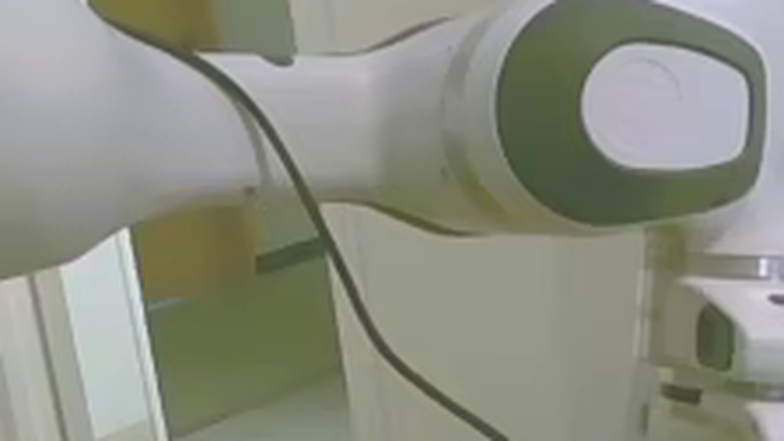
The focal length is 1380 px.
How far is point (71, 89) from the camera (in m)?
0.42
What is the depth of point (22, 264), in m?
0.44
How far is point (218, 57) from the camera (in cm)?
55.6
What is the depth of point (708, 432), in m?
0.57
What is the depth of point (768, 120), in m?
0.52
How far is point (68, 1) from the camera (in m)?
0.44
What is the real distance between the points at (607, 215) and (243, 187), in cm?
15.3
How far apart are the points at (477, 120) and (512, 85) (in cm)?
2.3
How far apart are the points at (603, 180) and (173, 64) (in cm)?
17.3
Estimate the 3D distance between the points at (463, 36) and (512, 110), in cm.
6.0
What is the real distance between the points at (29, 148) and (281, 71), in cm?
17.4
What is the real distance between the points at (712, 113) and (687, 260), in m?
0.07
